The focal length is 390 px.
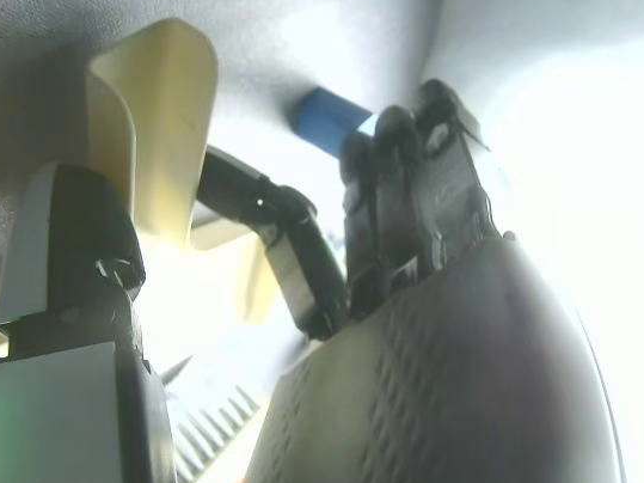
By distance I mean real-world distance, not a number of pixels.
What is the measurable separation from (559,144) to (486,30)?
0.293 feet

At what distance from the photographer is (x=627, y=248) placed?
27.0 centimetres

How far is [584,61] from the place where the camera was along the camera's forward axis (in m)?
0.213

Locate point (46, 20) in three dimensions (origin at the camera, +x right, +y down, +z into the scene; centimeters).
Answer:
(-6.9, -5.5, 10.4)

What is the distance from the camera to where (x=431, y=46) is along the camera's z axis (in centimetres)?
27.8

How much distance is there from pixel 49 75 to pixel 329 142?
0.116 m

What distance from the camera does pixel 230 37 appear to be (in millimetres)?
149

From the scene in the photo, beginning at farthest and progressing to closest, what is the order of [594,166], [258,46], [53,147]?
[594,166] > [258,46] > [53,147]

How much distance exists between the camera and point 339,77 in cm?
21.5

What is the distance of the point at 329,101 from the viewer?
7.94 inches

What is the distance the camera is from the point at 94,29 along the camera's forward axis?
0.114 meters

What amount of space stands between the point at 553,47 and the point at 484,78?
4.9 cm

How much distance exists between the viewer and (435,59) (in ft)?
0.922

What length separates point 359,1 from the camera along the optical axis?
0.637 feet

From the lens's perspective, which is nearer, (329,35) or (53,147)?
(53,147)

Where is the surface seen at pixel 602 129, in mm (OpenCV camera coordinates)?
(173, -69, 228)

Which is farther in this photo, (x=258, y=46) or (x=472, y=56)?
(x=472, y=56)

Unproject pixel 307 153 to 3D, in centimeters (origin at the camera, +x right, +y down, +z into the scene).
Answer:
(-0.8, -5.0, 22.8)

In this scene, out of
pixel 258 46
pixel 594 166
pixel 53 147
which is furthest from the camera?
pixel 594 166

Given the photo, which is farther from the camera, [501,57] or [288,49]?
[501,57]

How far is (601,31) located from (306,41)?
159 mm

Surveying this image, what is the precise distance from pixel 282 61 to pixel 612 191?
0.755ft

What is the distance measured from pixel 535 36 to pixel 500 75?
0.033 m
